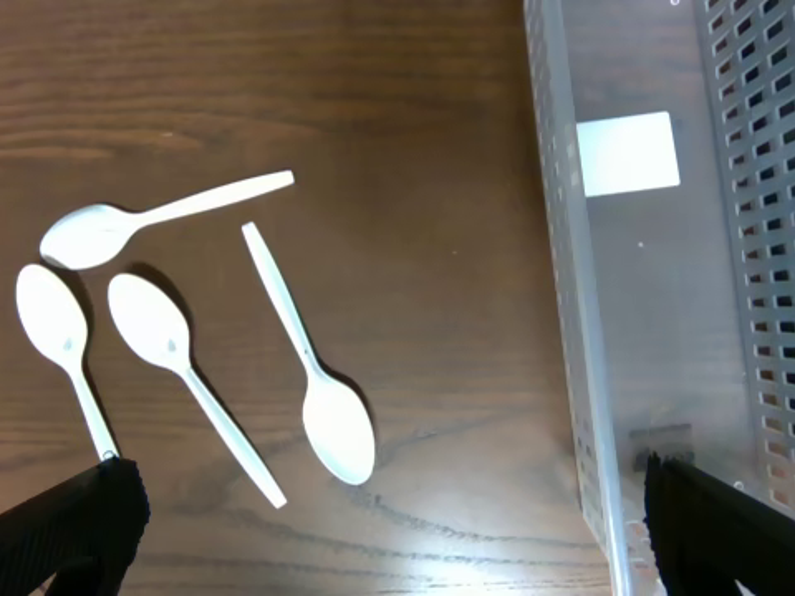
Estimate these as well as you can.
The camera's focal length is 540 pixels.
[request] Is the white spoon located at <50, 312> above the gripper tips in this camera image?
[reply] yes
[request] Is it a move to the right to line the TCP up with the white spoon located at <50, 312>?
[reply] no
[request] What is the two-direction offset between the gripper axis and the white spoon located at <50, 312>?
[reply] left: 208 millimeters; down: 80 millimeters
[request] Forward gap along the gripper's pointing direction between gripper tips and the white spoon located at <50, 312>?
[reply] 221 millimeters
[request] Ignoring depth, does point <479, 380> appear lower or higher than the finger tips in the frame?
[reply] higher
